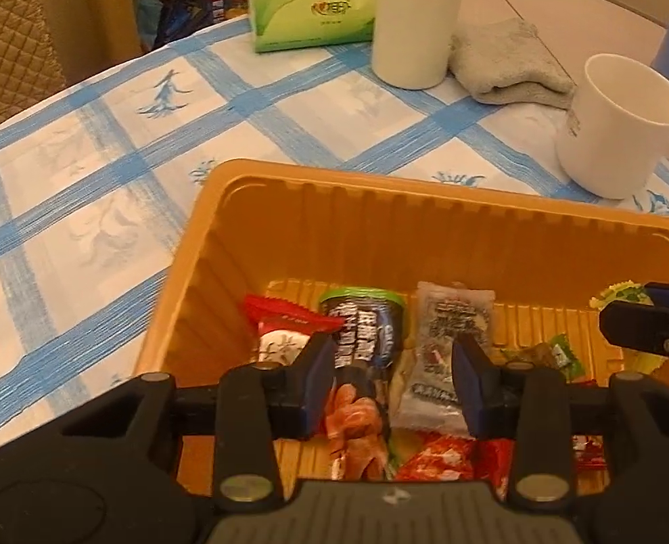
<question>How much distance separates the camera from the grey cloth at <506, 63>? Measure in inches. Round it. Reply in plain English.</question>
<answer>Depth: 15 inches.</answer>
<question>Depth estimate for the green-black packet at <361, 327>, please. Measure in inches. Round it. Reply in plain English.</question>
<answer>Somewhere near 10 inches.</answer>
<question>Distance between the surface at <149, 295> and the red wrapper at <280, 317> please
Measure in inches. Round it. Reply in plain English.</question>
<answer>Close to 4 inches.</answer>
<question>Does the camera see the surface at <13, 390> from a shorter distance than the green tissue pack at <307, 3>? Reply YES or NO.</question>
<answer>YES</answer>
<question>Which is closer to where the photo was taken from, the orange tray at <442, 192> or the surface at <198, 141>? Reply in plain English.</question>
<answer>The orange tray at <442, 192>.</answer>
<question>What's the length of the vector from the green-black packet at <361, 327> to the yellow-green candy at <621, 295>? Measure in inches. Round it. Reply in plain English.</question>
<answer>Estimated: 5 inches.</answer>
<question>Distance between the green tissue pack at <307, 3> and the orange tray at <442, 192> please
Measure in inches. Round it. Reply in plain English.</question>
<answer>My estimate is 10 inches.</answer>
